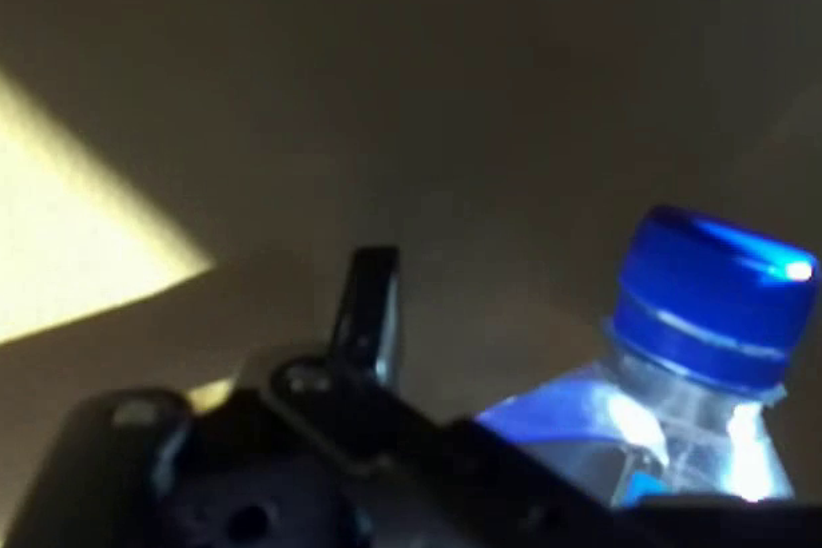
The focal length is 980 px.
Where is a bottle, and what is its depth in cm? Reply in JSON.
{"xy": [642, 424], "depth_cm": 15.9}
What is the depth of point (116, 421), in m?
0.104
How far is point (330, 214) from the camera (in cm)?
17.0
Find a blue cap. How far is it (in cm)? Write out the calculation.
Position in the image: (719, 288)
Endpoints: (621, 268), (801, 334)
Size in pixels = sqrt((801 - 621)^2 + (334 - 268)^2) = 192 px
Real size ≈ 3.0 cm
Depth = focal length * real size / size in pixels = 980 * 3.0 / 192 = 15.3 cm
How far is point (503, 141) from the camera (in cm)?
19.1
